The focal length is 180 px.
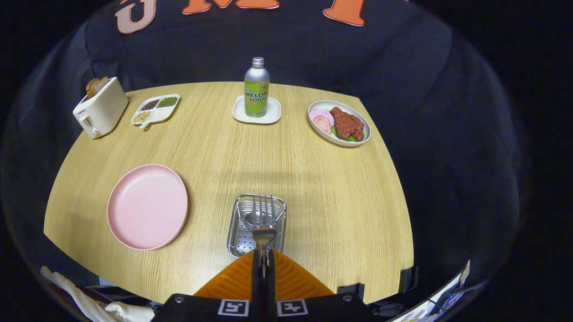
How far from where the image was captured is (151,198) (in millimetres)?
293

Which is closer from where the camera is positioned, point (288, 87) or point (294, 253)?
point (294, 253)

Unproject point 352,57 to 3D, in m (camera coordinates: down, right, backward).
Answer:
(-0.480, 0.278, -0.580)

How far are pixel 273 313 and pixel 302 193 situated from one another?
32.3 cm

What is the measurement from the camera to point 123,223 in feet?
0.775

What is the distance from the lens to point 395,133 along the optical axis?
83.0 centimetres

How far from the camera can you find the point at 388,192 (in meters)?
0.411

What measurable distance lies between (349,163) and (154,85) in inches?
37.61

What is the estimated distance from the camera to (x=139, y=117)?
16.54 inches

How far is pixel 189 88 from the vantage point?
0.569m

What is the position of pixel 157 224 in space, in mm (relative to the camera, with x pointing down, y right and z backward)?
(137, -246, -263)

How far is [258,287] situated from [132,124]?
0.626m

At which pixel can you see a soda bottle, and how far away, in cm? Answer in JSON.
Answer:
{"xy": [257, 87], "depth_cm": 40.0}

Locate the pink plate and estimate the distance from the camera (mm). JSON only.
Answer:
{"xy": [147, 206], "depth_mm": 280}

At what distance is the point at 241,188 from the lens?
0.356m

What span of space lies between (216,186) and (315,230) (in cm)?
22.4

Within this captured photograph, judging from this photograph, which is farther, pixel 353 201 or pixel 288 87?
pixel 288 87

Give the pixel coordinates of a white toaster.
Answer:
[100,107]

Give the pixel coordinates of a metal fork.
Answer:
(264,224)

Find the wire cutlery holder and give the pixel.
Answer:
(239,239)

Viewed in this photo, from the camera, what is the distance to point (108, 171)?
11.87 inches

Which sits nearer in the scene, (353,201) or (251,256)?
(251,256)

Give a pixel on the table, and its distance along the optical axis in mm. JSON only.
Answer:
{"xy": [337, 204], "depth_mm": 366}
